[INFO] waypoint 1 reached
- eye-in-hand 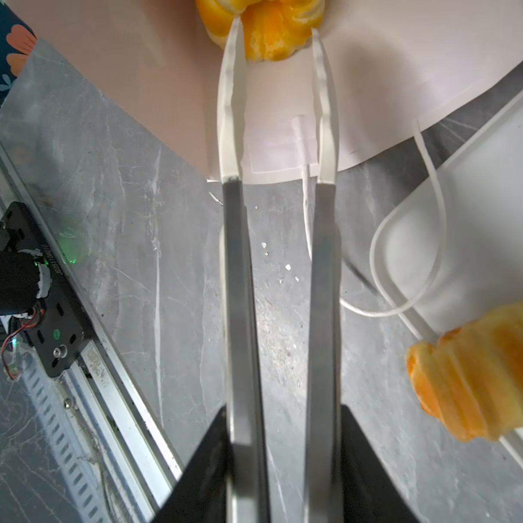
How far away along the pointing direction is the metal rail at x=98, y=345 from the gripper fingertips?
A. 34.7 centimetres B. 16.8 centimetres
B
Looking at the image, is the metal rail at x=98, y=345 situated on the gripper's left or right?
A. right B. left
B
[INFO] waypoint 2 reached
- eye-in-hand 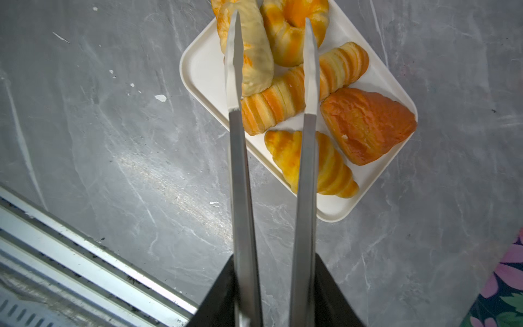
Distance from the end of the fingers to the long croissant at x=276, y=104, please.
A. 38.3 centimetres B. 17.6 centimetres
B
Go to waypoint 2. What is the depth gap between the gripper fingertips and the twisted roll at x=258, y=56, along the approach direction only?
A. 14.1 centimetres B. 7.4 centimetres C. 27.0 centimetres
A
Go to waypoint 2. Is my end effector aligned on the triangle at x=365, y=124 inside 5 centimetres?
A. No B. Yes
A
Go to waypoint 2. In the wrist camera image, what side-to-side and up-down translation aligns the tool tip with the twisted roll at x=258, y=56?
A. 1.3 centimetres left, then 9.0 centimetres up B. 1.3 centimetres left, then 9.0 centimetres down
A
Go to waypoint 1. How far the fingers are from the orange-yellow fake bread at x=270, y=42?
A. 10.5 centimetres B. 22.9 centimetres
B
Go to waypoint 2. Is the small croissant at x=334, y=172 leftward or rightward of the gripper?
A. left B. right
B
